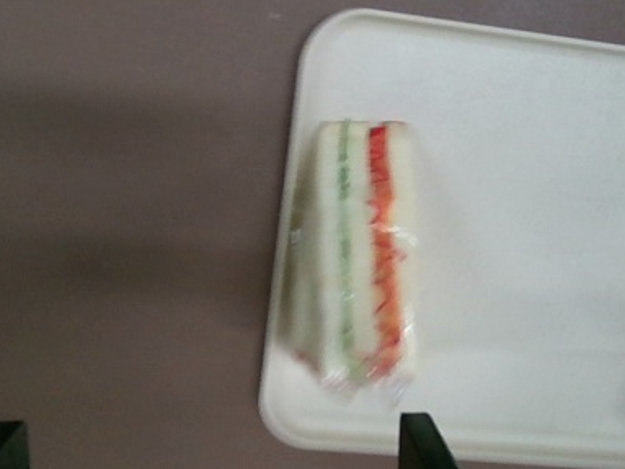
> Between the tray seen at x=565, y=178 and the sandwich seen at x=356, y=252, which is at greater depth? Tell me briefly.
It would be the tray.
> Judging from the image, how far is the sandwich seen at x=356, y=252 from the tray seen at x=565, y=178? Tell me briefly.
Just about 0.151 metres.
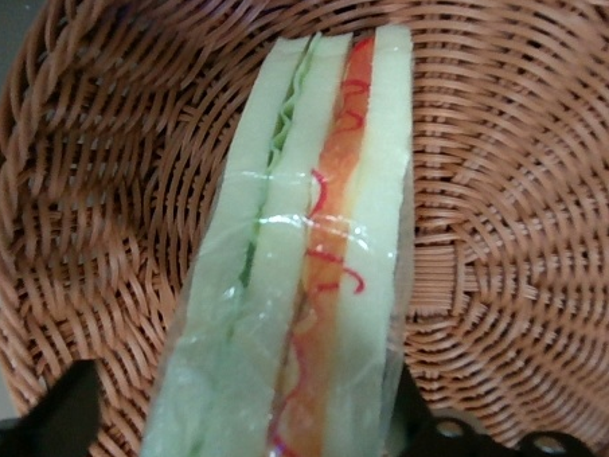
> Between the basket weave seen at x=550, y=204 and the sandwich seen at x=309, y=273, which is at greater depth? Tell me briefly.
It would be the basket weave.
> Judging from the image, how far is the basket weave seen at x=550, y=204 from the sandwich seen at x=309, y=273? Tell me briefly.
Just about 0.110 metres.
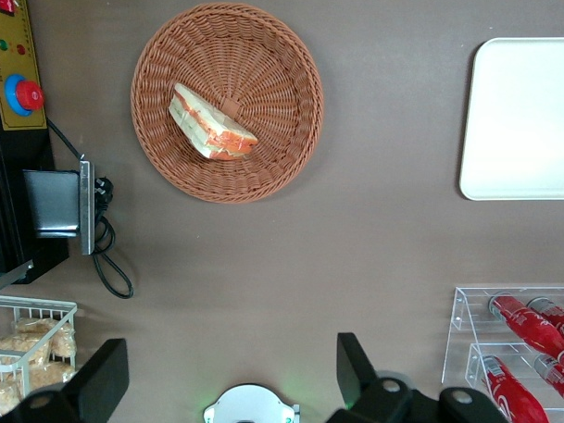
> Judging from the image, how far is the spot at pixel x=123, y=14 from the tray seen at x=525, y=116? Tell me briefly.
Just about 0.680 metres.
